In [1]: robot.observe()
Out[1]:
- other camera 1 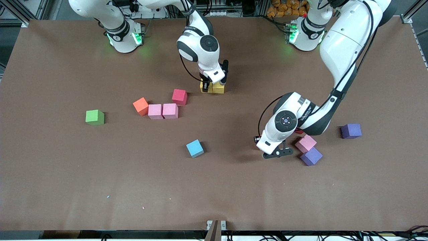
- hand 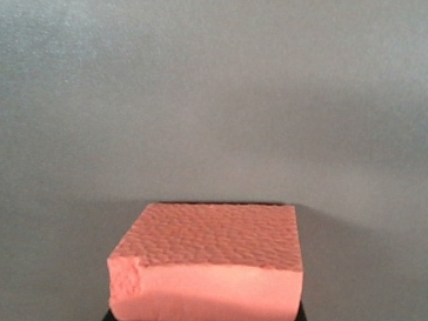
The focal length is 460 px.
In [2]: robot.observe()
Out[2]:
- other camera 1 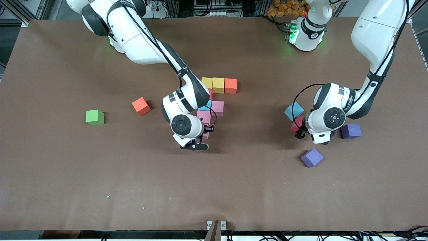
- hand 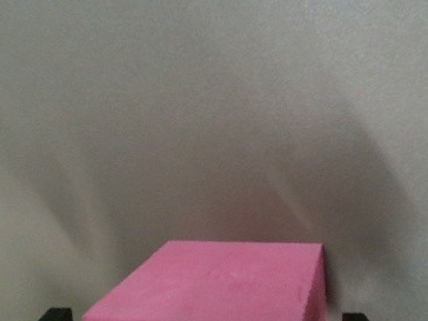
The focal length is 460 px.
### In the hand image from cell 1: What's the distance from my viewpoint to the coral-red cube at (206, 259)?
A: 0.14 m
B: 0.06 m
A

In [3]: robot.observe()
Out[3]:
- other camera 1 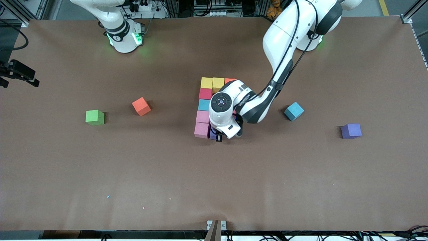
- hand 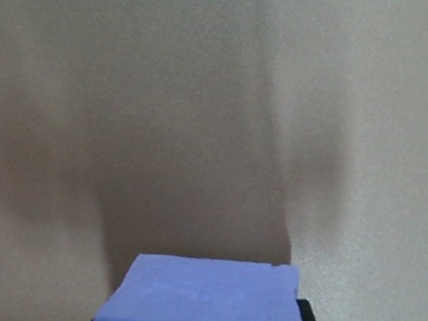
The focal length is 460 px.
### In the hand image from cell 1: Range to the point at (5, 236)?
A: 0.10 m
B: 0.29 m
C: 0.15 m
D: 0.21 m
D

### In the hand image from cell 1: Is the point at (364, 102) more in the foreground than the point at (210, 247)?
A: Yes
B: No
B

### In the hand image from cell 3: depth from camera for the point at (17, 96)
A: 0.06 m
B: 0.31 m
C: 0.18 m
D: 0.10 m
C

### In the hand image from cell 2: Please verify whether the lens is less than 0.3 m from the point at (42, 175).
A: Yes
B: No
A

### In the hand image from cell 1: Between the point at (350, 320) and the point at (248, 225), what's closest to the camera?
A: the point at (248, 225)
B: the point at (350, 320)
A

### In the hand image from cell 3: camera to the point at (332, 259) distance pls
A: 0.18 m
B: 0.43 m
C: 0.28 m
A

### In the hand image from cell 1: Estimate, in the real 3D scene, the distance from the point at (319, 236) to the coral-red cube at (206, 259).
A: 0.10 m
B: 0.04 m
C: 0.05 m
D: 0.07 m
D

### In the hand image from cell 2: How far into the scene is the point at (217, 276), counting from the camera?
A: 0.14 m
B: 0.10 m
A

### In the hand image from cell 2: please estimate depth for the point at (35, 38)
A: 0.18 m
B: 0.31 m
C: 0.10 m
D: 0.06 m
A

